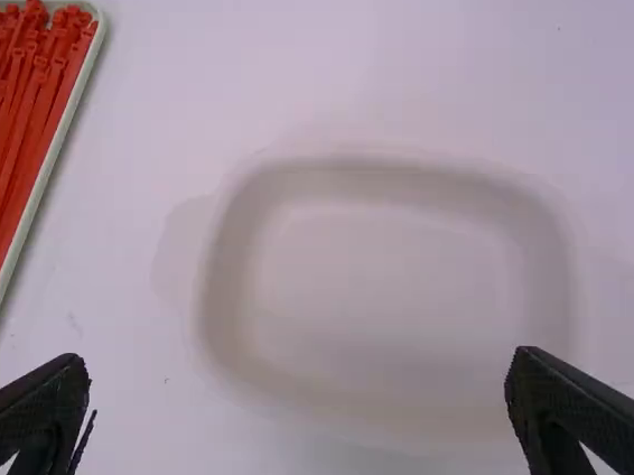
How far ahead of the fingertips is the dish at column 384, row 170, measured along the gripper's pointing direction? I need it in centimeters. Leave out the unit.
=> 16.7
